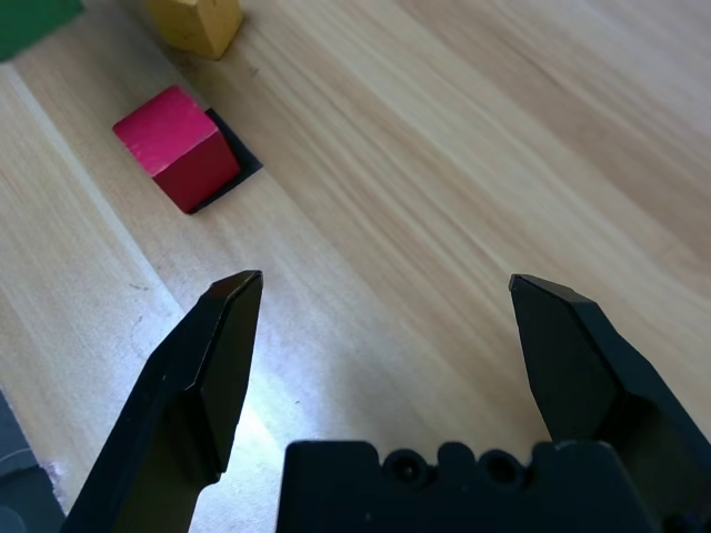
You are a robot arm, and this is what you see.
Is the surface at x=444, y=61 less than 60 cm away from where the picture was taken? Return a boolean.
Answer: true
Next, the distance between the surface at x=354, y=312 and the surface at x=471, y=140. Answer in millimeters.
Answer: 117 mm
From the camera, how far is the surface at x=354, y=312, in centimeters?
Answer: 21.4 cm
